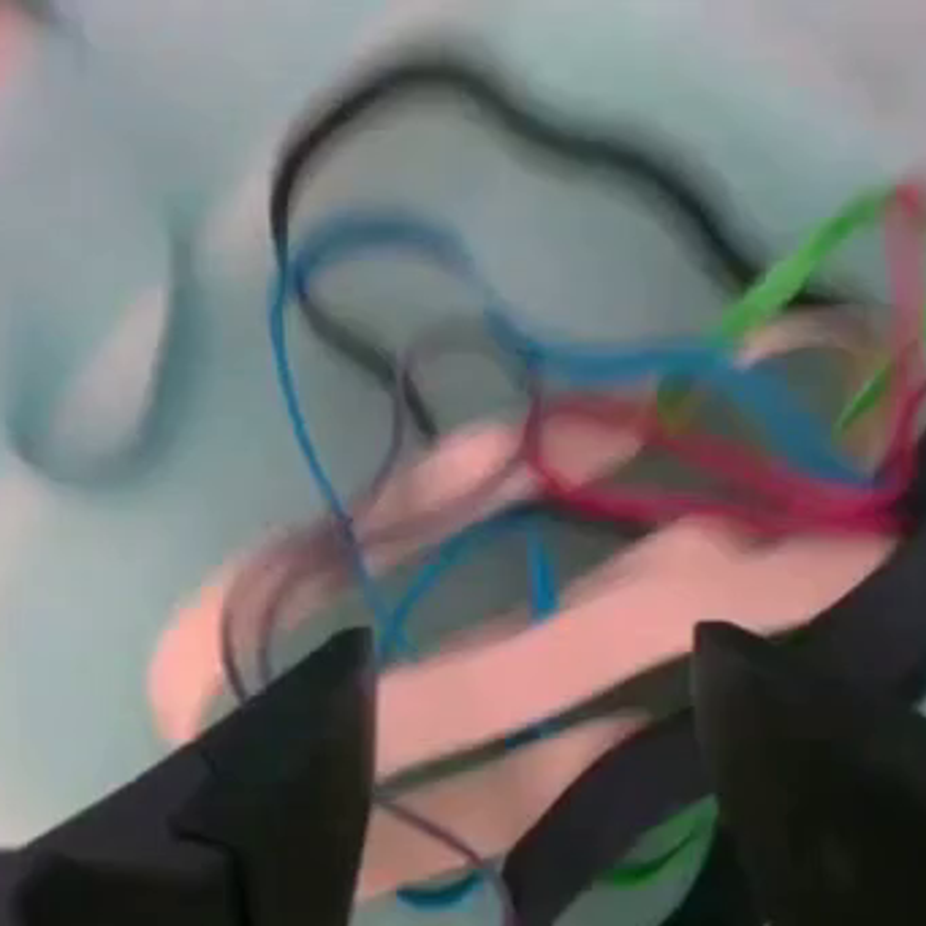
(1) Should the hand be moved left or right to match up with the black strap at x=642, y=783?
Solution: Right.
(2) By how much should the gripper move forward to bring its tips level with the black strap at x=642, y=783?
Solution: 2.1 cm.
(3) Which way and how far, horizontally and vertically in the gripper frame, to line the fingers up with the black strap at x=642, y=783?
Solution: Right: 2.1 cm, then down: 3.6 cm.
